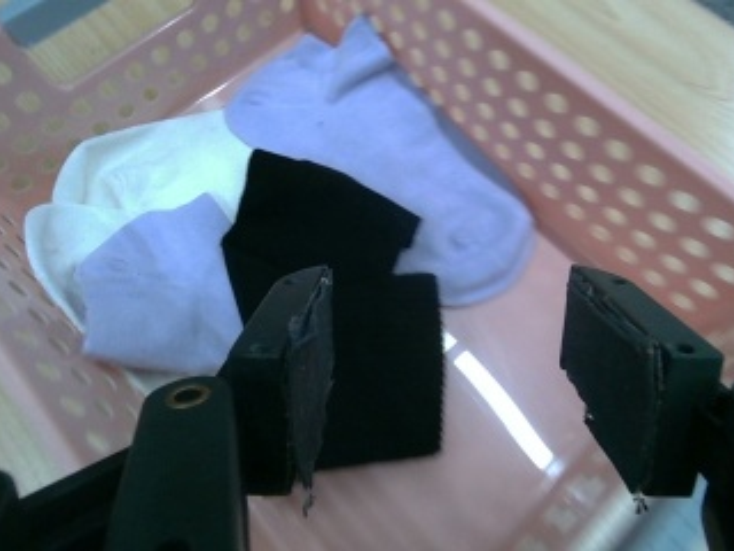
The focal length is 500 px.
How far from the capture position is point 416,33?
23.0cm

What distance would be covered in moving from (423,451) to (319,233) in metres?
0.100

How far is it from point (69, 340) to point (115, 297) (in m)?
0.026

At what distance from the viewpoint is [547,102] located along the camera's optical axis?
0.193m

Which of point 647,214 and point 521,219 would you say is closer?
point 647,214

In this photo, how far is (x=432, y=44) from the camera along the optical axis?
22.6 centimetres

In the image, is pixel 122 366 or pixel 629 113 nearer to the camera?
pixel 629 113

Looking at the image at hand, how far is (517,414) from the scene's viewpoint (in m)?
0.214

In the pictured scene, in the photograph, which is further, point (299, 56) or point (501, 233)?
point (299, 56)

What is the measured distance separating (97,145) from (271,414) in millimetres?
240

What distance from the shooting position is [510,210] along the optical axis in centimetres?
23.9

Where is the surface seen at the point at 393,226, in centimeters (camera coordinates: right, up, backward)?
(1.2, 2.2, -22.2)

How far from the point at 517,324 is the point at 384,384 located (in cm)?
7.3

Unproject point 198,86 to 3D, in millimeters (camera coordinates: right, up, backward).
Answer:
(-92, 104, -281)

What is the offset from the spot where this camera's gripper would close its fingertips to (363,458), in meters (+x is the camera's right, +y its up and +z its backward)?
(-0.019, -0.064, -0.080)

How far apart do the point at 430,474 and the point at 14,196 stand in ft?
0.771

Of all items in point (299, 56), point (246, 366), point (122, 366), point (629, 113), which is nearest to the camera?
point (246, 366)

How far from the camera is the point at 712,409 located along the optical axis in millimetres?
67

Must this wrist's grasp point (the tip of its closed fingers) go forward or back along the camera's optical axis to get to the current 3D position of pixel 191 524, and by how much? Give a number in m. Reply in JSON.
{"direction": "back", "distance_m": 0.061}

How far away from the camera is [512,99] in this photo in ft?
0.682

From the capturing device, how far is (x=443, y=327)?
9.06 inches

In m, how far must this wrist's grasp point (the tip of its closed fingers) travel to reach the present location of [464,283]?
0.125

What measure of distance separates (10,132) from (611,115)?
0.828 feet

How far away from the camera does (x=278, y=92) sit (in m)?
0.278

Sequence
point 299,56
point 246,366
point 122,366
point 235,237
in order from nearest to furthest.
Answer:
point 246,366 < point 122,366 < point 235,237 < point 299,56

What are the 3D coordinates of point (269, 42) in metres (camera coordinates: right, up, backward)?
(-0.055, 0.133, -0.288)

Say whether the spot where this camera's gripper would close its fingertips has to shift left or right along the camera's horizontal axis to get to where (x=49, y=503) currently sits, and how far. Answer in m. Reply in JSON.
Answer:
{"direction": "left", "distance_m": 0.055}
